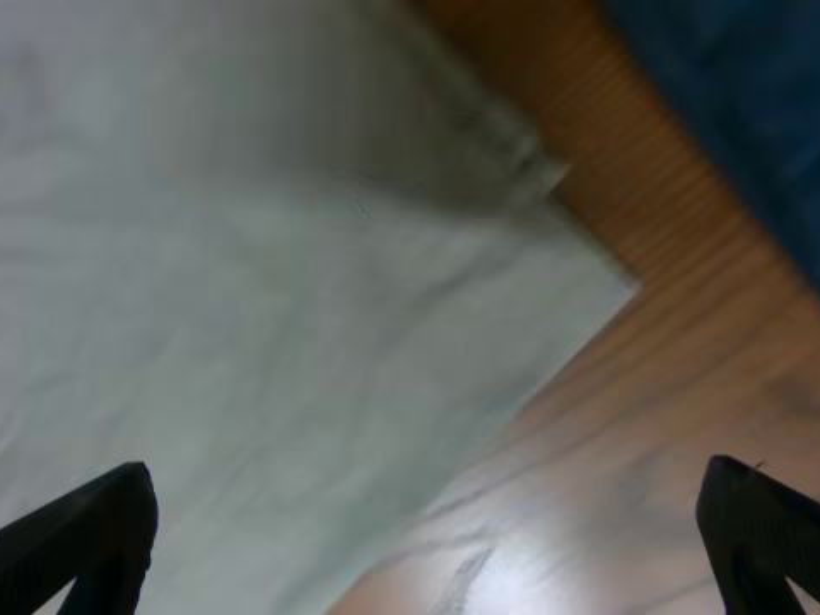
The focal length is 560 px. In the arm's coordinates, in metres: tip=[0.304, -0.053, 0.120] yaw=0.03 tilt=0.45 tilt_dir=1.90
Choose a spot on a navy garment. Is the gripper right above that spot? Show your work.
Navy garment: at (815, 86)
Spot straight below the gripper: (470, 392)
Gap right in the image ≈ 0.126 m
Gap up in the image ≈ 0.115 m
Image right, in the arm's axes = (cos(yaw), sin(yaw)) = (cos(0.03), sin(0.03)) = (1.000, 0.030)
Image up, in the arm's axes = (-sin(yaw), cos(yaw)) = (-0.030, 1.000)
Move = gap right × image right + gap up × image up = 0.126 × (1.000, 0.030) + 0.115 × (-0.030, 1.000) = (0.123, 0.119) m
New position = tip + move = (0.304, -0.053) + (0.123, 0.119) = (0.427, 0.066) m
Distance to move = √(0.123² + 0.119²) = 0.171 m
Lined up (within 0.02 m)? 0.171 ≥ 0.02, so no
